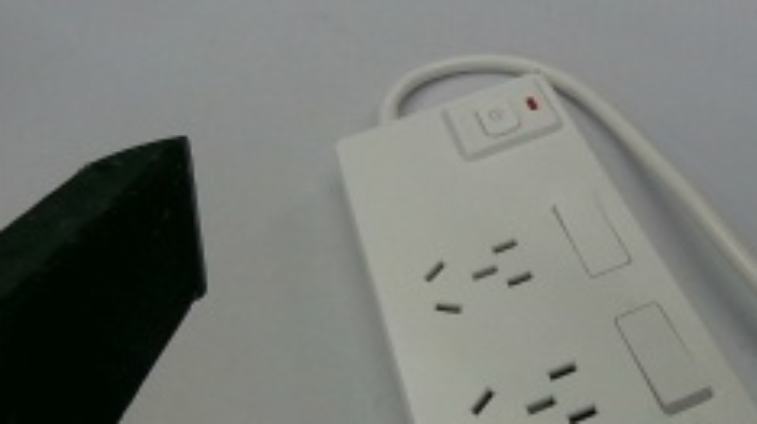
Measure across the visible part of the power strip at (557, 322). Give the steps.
Physical size: about 8.3 cm
Edge pixels: (401, 375), (674, 284)
Size in pixels = sqrt((674 - 401)^2 + (375 - 284)^2) = 288 px
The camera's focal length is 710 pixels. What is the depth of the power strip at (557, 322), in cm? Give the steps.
Depth = focal length * physical size / size in pixels = 710 * 8.3 / 288 = 20.5 cm
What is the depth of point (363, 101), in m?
0.312
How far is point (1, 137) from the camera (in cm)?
33.1
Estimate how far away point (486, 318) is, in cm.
20.6
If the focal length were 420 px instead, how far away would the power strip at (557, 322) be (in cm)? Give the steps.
Depth = focal length * physical size / size in pixels = 420 * 8.3 / 288 = 12.1 cm
